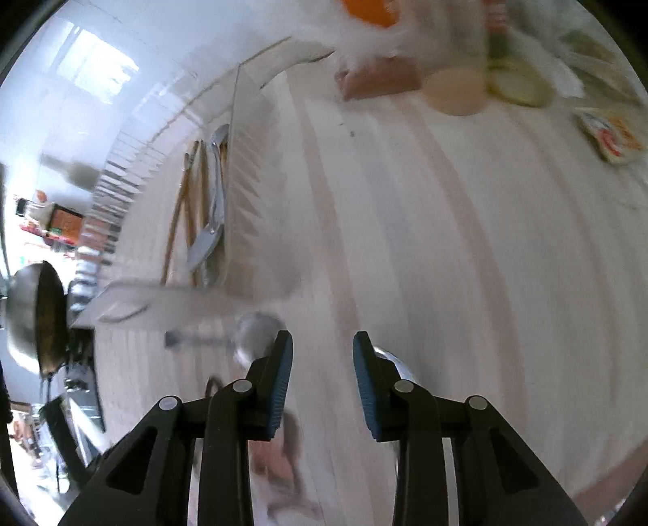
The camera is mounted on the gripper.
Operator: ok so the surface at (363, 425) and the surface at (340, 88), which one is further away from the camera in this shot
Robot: the surface at (340, 88)
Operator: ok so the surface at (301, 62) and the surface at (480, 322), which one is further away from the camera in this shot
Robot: the surface at (301, 62)
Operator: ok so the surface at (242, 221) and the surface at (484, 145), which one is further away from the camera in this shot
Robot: the surface at (242, 221)
